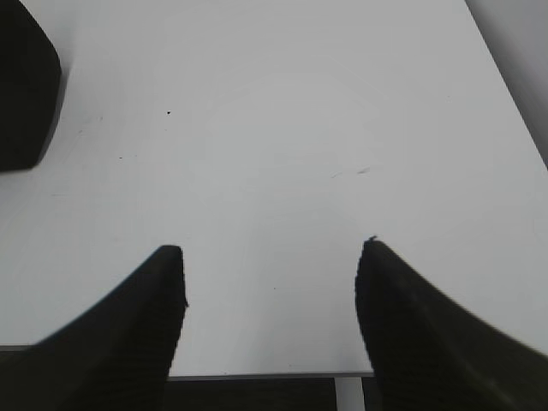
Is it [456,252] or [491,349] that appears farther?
[456,252]

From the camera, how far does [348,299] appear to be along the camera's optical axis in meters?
0.337

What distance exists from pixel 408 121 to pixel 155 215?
0.270m

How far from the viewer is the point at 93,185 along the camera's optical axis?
0.401m

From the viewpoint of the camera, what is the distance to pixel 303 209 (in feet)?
1.255

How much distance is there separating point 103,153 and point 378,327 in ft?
1.253

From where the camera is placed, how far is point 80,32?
0.526 m

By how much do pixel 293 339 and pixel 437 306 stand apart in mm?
254

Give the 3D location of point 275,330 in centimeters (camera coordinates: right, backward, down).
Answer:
(0.0, -32.5, 10.8)

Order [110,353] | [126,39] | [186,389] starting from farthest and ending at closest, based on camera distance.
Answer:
[126,39]
[186,389]
[110,353]

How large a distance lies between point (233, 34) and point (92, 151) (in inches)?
8.80

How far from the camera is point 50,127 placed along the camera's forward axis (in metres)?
0.442

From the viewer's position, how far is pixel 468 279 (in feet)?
1.127

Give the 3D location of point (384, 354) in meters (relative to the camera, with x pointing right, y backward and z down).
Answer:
(0.026, -0.100, 0.039)

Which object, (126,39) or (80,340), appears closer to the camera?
(80,340)

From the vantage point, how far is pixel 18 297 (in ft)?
1.126

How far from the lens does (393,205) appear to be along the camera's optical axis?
0.383 metres
